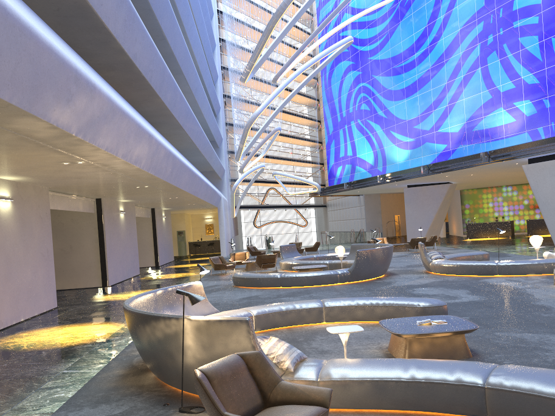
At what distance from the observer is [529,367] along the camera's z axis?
4924mm

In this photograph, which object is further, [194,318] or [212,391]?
[194,318]

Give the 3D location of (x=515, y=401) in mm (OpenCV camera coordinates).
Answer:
(2017, 1641, 4561)

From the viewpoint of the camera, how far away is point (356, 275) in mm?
16124

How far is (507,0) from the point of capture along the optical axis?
26.8 meters

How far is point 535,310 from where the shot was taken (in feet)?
32.4

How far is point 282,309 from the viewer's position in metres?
9.69

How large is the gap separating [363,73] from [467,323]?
116 ft

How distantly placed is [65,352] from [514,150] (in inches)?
857

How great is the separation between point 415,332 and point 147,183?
11385mm

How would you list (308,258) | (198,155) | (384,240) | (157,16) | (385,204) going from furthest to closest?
(385,204) > (198,155) > (384,240) > (308,258) > (157,16)

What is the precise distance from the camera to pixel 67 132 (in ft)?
25.7

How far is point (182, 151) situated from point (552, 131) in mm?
19582

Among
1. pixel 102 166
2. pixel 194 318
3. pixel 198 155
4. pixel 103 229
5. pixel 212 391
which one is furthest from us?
pixel 198 155

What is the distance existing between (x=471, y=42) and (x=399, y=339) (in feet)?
85.1

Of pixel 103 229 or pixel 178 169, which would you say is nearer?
pixel 178 169

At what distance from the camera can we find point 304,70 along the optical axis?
3025cm

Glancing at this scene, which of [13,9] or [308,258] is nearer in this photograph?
[13,9]

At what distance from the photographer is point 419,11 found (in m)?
33.5

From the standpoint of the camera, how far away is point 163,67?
50.5 feet

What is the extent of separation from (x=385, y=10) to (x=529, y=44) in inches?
533

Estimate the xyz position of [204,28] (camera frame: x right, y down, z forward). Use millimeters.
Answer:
(-4482, -11020, 33414)

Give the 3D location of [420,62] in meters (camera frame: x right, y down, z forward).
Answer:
(8.75, -8.89, 33.64)
